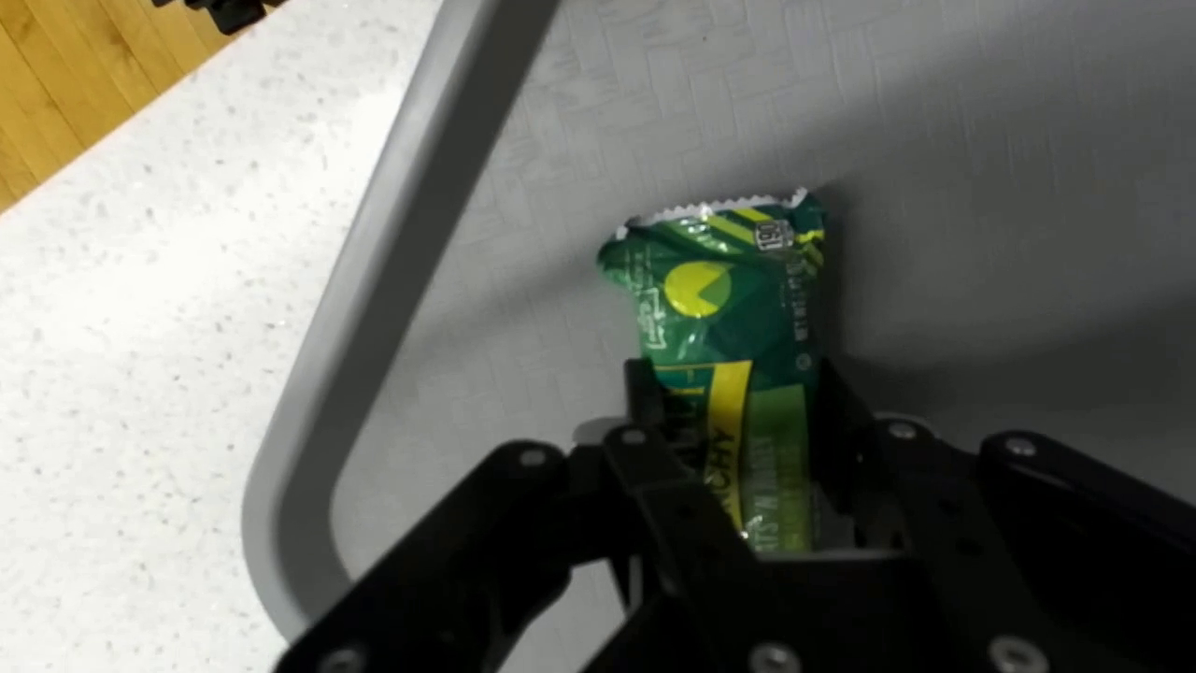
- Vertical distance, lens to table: 17.7 cm
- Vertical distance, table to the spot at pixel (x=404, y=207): 1.8 cm
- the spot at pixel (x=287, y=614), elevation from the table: 1.7 cm
